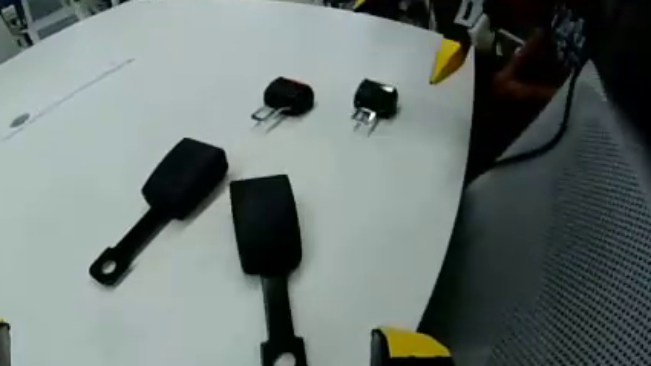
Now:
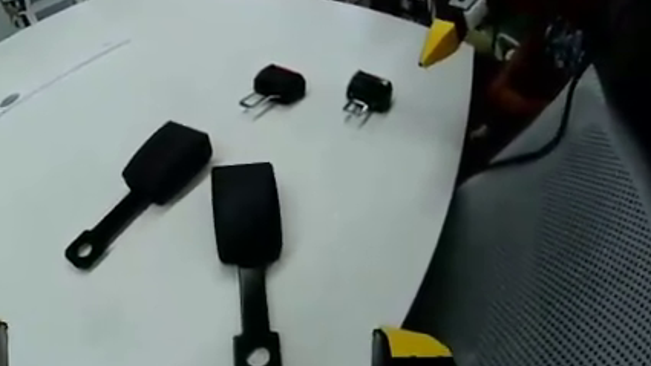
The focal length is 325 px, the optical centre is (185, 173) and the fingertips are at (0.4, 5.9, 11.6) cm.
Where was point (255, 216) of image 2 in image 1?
[274, 227]
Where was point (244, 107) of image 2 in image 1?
[256, 121]
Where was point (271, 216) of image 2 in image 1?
[290, 226]
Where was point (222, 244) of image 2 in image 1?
[244, 255]
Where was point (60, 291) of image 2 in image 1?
[82, 307]
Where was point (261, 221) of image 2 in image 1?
[280, 232]
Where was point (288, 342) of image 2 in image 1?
[312, 346]
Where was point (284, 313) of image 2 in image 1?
[306, 318]
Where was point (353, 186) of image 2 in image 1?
[365, 192]
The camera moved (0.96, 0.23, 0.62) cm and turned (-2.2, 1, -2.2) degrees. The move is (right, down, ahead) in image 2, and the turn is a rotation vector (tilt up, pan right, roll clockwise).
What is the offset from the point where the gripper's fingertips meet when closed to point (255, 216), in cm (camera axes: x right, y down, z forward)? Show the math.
In image 1: (274, 227)
Lens distortion: too large to triangulate
Estimated depth ≈ 20.9 cm
Right of the camera = (x − centre x) × depth ÷ focal length = (255 − 185) × 20.9 ÷ 325 = 4.5 cm
Down from the camera = (y − centre y) × depth ÷ focal length = (216 − 173) × 20.9 ÷ 325 = 2.8 cm
From the fingertips = (right, down, depth) − fingertips = (4.5, 2.8, 20.9) − (0.4, 5.9, 11.6) = (4.1, -3.1, 9.3) cm
Between the fingers? no
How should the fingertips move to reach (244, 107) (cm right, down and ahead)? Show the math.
In image 1: (256, 121)
Lens distortion: small
Corrected for the turn = (256, 121) rotated by (2.2, -1, 2.2) degrees = (253, 111)
Disparity in x = 253 − 244 = 9 px, too small to triangulate
Estimated depth ≈ 33.9 cm
Right of the camera ≈ 6.3 cm
Down from the camera ≈ -7.1 cm
From the fingertips = (right, down, depth) − fingertips = (6.3, -7.1, 33.9) − (0.4, 5.9, 11.6) = (5.9, -13.0, 22.3) cm
Between the fingers? no
